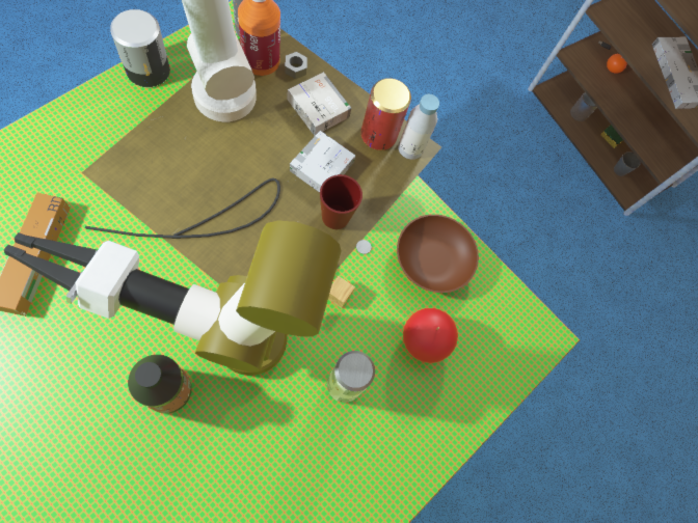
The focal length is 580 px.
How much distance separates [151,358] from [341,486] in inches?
12.68

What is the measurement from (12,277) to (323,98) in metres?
0.562

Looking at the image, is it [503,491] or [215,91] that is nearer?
[215,91]

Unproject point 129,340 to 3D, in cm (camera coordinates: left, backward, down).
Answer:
(32.4, -86.0, 11.7)

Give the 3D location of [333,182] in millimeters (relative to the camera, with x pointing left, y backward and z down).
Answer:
(23, -909, -125)

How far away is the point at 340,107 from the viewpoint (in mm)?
1009

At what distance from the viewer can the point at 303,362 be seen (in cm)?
87.9

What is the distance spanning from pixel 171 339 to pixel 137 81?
45.2cm

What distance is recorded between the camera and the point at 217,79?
90.1 cm

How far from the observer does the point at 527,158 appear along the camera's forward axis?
212.9 cm

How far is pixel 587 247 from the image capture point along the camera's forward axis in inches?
79.93

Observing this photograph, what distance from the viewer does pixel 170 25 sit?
2.137m

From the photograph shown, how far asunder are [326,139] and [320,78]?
12.4 centimetres

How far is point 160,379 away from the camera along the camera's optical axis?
0.714m

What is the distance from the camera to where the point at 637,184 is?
2.136 meters

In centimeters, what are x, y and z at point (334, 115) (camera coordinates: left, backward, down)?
(2.4, -100.2, -25.3)

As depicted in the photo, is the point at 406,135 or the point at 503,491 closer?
the point at 406,135

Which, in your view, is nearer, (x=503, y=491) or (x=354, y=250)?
(x=354, y=250)

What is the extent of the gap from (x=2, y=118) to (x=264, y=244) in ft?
5.899

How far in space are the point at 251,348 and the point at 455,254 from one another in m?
0.424

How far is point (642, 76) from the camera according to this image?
1.774 m
